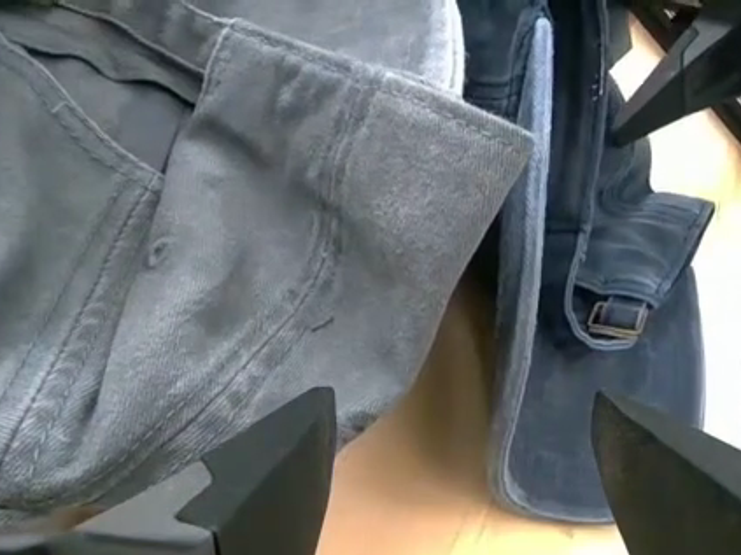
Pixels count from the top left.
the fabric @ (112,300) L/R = Left.
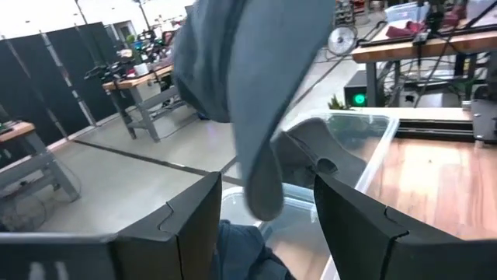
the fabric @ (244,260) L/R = Left.
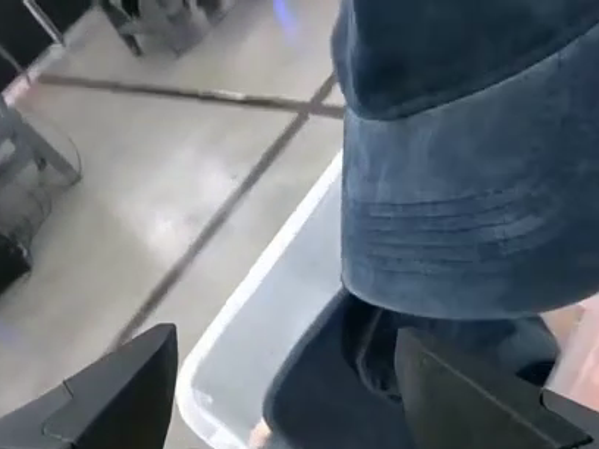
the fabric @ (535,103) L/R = Right.
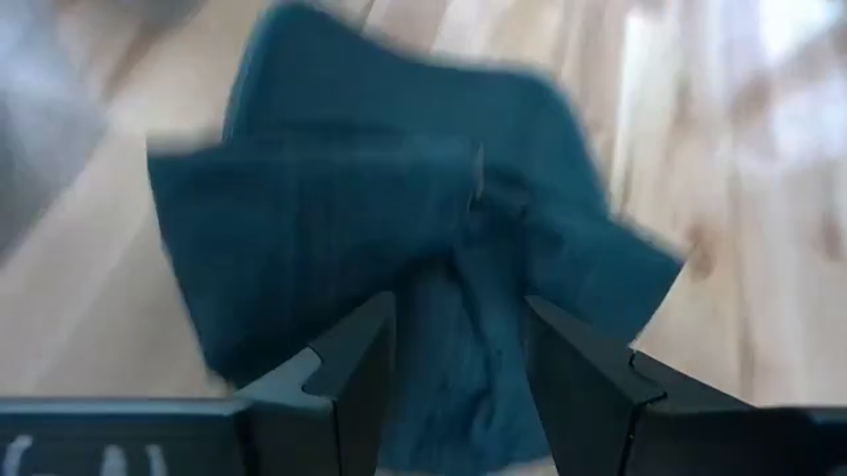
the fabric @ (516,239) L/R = Right.
